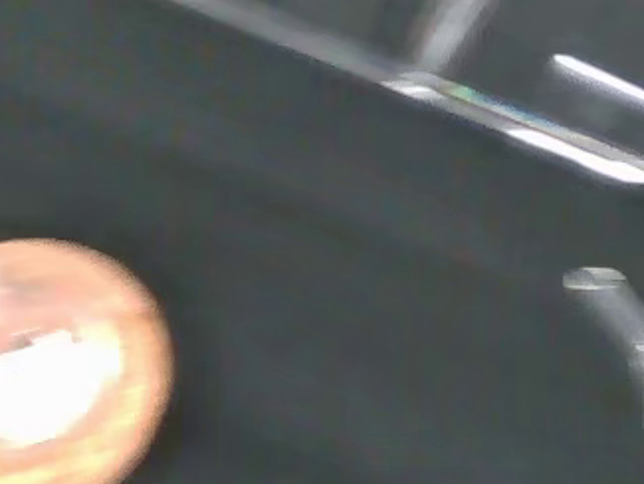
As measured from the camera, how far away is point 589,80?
18.10 inches

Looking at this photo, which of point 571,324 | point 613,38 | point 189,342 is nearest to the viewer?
point 189,342

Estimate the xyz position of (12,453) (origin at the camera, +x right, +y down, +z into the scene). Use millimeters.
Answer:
(-88, 60, 349)

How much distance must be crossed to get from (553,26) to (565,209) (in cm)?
7.6

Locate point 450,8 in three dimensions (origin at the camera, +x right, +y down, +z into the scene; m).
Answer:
(0.049, -0.088, 0.458)

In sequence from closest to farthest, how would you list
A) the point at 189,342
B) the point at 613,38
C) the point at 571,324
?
1. the point at 189,342
2. the point at 571,324
3. the point at 613,38

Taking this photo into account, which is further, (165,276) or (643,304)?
(643,304)

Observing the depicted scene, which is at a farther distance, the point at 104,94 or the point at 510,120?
the point at 510,120

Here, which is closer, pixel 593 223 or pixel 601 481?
pixel 601 481

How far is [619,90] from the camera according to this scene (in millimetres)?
461

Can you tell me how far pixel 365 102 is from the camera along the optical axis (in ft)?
1.434

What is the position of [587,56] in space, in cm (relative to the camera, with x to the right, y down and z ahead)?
(10.2, -7.2, 46.4)

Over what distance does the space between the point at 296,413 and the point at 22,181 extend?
0.117 metres

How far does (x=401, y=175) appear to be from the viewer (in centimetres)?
42.9

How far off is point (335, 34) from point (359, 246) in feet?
0.271

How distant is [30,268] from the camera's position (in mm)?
362

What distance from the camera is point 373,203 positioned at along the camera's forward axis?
1.389 ft

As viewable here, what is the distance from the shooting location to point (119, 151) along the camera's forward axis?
1.347 feet

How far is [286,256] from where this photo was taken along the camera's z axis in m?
0.410

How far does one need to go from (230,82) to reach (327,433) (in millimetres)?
129

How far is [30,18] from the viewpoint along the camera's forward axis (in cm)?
42.1

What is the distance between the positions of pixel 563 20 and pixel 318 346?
16.7 cm

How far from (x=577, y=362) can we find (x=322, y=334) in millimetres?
91
